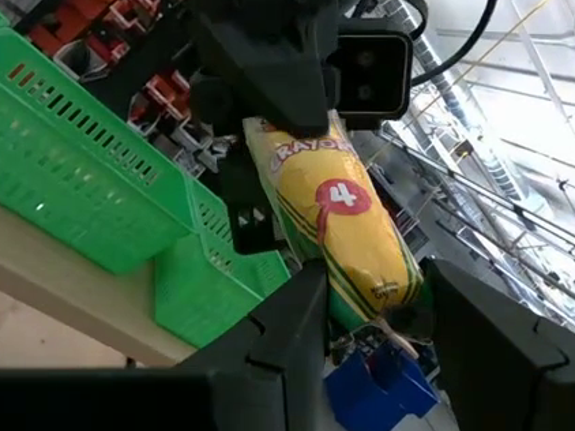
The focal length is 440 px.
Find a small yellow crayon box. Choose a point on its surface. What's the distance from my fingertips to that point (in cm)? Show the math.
Where the fingertips would meet: at (375, 277), depth ≈ 10.9 cm
Small yellow crayon box: at (338, 221), depth ≈ 12.1 cm
Forward = object depth - fingertip depth = 12.1 - 10.9 = 1.2 cm
Right of the fingertips ≈ -0.9 cm
Down from the fingertips ≈ -1.3 cm
Distance = √(forward² + right² + down²) = √(1.2² + (-0.9)² + (-1.3)²) = 2.0 cm
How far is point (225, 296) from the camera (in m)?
0.271
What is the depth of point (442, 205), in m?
5.254
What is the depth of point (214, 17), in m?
0.172
